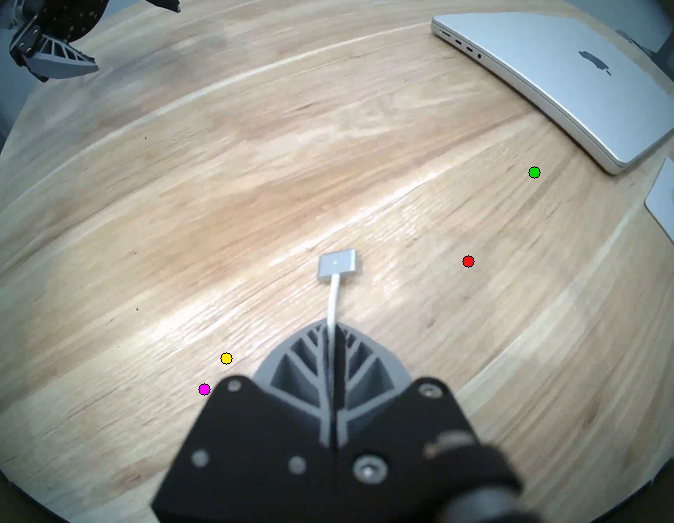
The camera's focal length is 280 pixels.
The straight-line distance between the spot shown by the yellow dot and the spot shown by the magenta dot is 0.015 metres.
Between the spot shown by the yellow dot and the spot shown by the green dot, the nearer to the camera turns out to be the spot shown by the yellow dot.
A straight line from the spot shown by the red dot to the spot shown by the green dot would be 0.086 metres long.
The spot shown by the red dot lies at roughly 0.135 metres from the camera.
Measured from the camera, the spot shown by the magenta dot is 0.110 metres away.
